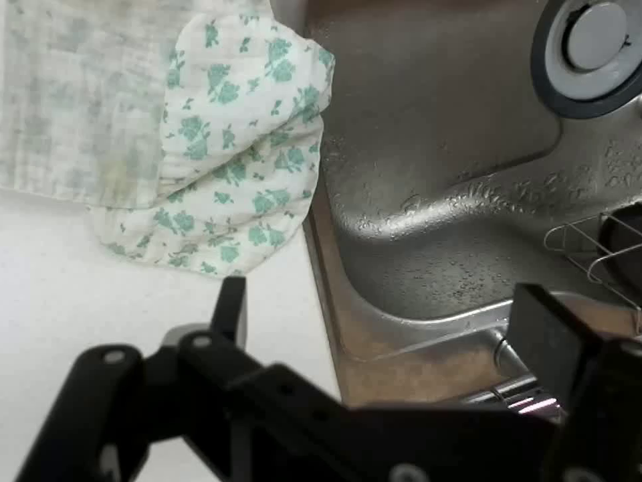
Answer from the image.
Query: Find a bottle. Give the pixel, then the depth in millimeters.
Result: Not in the image
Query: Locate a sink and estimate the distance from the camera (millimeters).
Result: [447, 86], 565 millimetres
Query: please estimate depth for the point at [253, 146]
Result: 327 millimetres
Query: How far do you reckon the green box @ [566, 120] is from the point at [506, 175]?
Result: No green box visible
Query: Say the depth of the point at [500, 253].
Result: 576 millimetres
